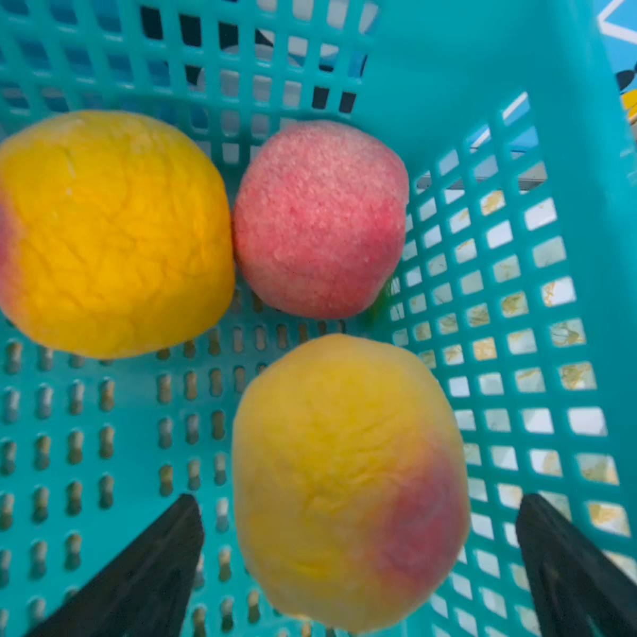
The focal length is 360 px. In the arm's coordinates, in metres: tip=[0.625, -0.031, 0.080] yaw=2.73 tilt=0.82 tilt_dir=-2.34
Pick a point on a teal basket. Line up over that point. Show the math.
Teal basket: pixel (7, 454)
Spot straight below the gripper: (353, 514)
Offset right in the picture ~ -0.100 m
Offset up in the picture ~ 0.012 m
Picture right, in the arm's axes = (cos(yaw), sin(yaw)) = (cos(2.73), sin(2.73)) = (-0.916, 0.400)
Picture up, in the arm's axes = (-sin(yaw), cos(yaw)) = (-0.400, -0.916)
Move = offset right * picture right + offset up * picture up = -0.100 * (-0.916, 0.400) + 0.012 * (-0.400, -0.916) = (0.087, -0.051) m
New position = tip + move = (0.625, -0.031) + (0.087, -0.051) = (0.712, -0.082) m
Length of the move = sqrt(0.087**2 + (-0.051)**2) = 0.101 m
Lined up before the move (within 0.02 m)? 0.101 >= 0.02, so no
